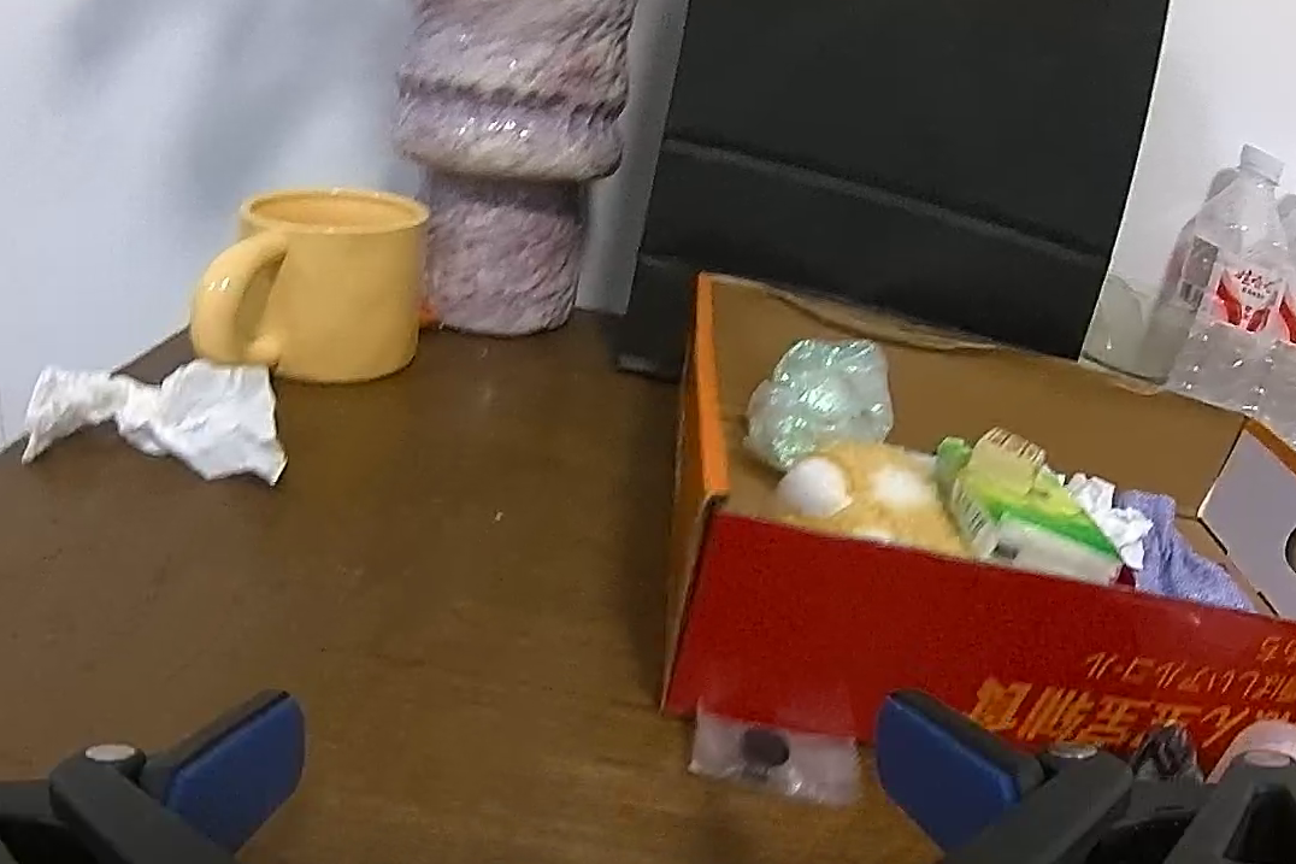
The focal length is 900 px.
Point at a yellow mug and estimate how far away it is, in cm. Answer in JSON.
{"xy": [318, 291], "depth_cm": 39.7}
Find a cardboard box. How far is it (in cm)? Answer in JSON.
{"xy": [793, 628], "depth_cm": 23.0}
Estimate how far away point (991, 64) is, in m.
0.402
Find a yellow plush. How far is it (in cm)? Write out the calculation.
Location: (853, 487)
Edges: (785, 473), (944, 505)
Size in the image = √((944 - 785)² + (505 - 473)²) = 162 px
True size ≈ 5.4 cm
Distance from the camera = focal length × true size / size in the image = 900 × 5.4 / 162 = 30.0 cm
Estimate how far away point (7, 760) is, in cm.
19.2
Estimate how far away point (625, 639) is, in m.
0.286
